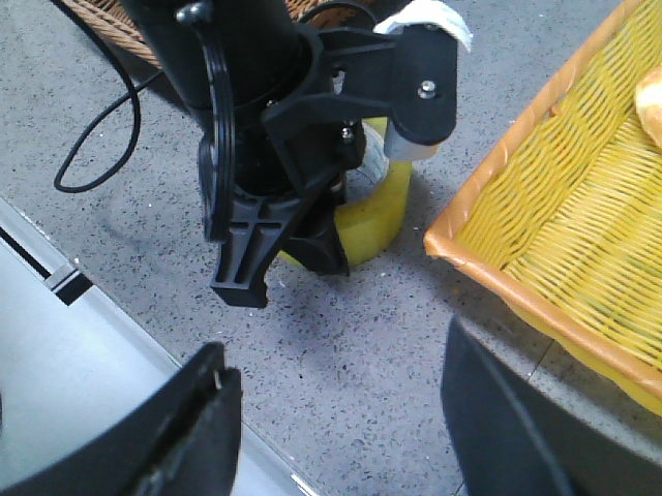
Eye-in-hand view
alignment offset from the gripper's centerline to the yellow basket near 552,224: Right 142 mm / down 39 mm.
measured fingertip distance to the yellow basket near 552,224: 262 mm.
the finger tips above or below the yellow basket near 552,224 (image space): Below.
